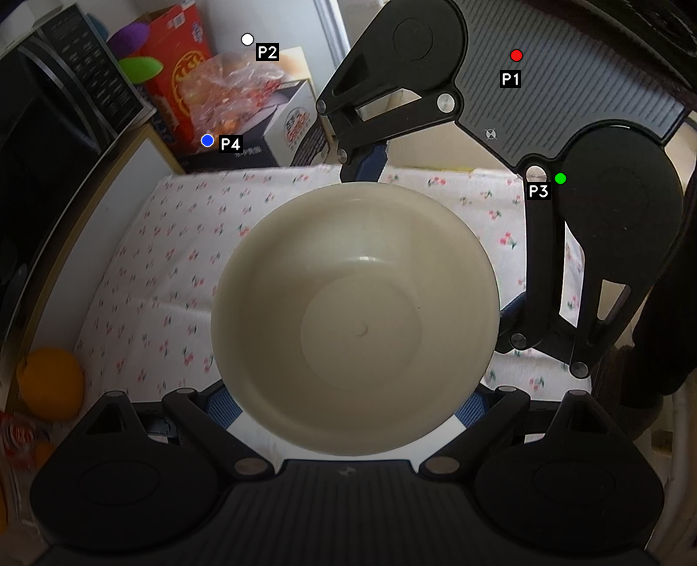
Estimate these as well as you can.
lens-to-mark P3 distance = 79 millimetres
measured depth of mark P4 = 610 millimetres
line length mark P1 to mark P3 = 42 millimetres
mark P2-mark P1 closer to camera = Mark P1
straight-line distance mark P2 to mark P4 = 312 millimetres
